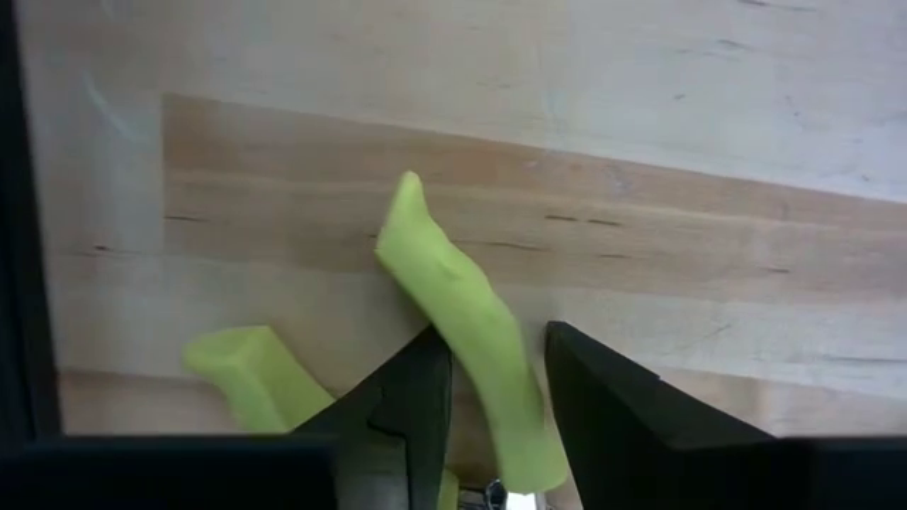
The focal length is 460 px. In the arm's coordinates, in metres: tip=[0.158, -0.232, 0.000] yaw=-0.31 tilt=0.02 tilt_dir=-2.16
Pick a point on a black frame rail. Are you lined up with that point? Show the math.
Black frame rail: pixel (12, 213)
Going straight down, the gripper lands at: (499, 339)
Gap right in the picture ≈ -0.107 m
Gap up in the picture ≈ 0.031 m
Picture right, in the arm's axes = (cos(yaw), sin(yaw)) = (cos(-0.31), sin(-0.31)) = (0.952, -0.305)
Picture up, in the arm's axes = (-sin(yaw), cos(yaw)) = (0.305, 0.952)
Move = gap right × picture right + gap up × picture up = -0.107 × (0.952, -0.305) + 0.031 × (0.305, 0.952) = (-0.092, 0.062) m
Goal = tip + move = (0.158, -0.232) + (-0.092, 0.062) = (0.066, -0.170) m
Distance to move = √((-0.092)² + 0.062²) = 0.111 m
Lined up (within 0.02 m)? 0.111 ≥ 0.02, so no
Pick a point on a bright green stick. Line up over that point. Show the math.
Bright green stick: pixel (454, 284)
Going straight down, the gripper lands at: (499, 339)
Gap right in the picture ≈ -0.011 m
Gap up in the picture ≈ 0.018 m
Picture right, in the arm's axes = (cos(yaw), sin(yaw)) = (cos(-0.31), sin(-0.31)) = (0.952, -0.305)
Picture up, in the arm's axes = (-sin(yaw), cos(yaw)) = (0.305, 0.952)
Move = gap right × picture right + gap up × picture up = -0.011 × (0.952, -0.305) + 0.018 × (0.305, 0.952) = (-0.005, 0.020) m
Goal = tip + move = (0.158, -0.232) + (-0.005, 0.020) = (0.153, -0.212) m
Distance to move = √((-0.005)² + 0.020²) = 0.021 m
Lined up before the move (within 0.02 m)? 0.021 ≥ 0.02, so no
